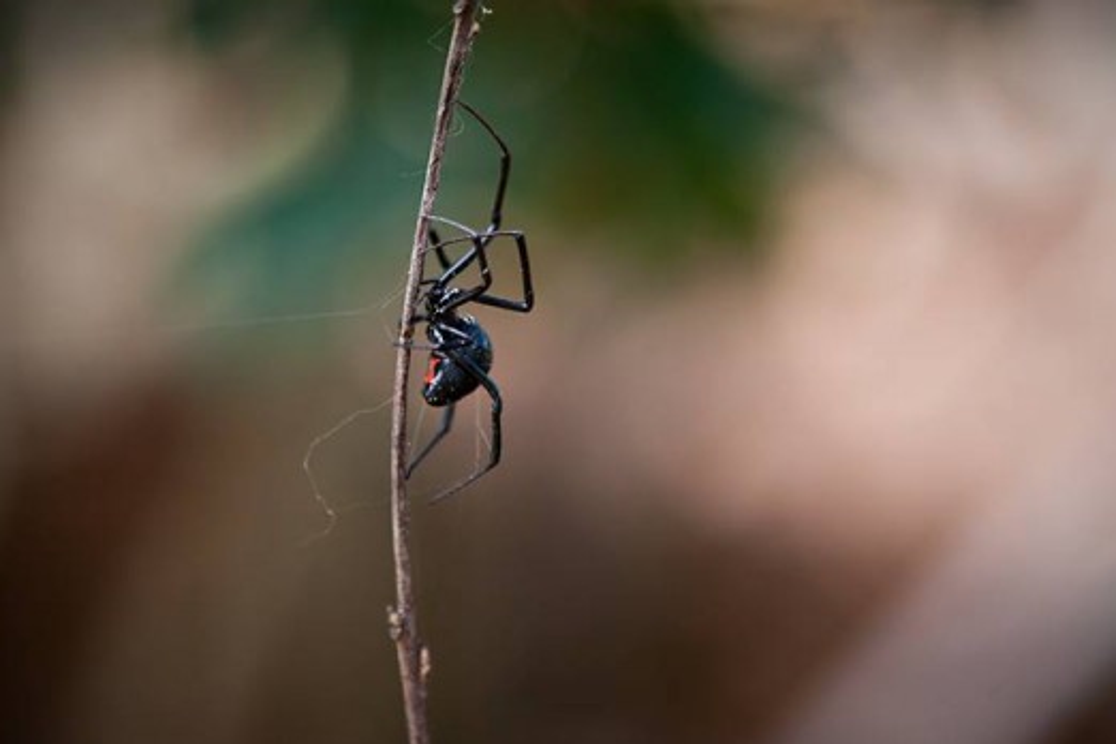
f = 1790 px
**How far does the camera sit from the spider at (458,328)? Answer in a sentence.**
It's about 18.9 centimetres away.

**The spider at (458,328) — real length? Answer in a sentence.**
I make the spider at (458,328) about 4.0 centimetres.

